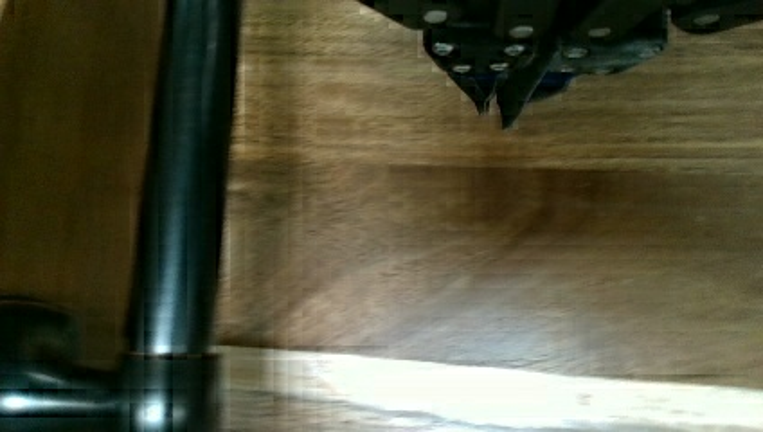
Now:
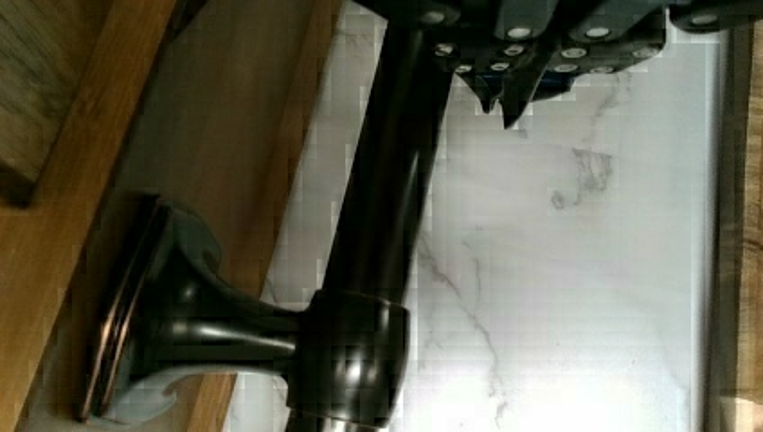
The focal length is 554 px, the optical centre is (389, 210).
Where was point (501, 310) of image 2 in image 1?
out of view
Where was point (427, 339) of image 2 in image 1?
out of view
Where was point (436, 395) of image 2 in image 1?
out of view
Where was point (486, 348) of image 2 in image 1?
out of view
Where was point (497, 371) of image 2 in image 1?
out of view
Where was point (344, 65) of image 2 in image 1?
out of view
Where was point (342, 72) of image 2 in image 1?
out of view
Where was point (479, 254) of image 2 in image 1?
out of view
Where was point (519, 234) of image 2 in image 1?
out of view
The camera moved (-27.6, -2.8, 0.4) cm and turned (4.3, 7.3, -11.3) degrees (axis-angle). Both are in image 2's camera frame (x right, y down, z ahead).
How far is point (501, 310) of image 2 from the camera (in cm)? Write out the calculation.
In image 1: out of view, so can't triangulate
Depth ≈ 20.5 cm
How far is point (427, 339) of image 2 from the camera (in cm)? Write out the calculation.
In image 1: out of view, so can't triangulate
Depth ≈ 20.1 cm
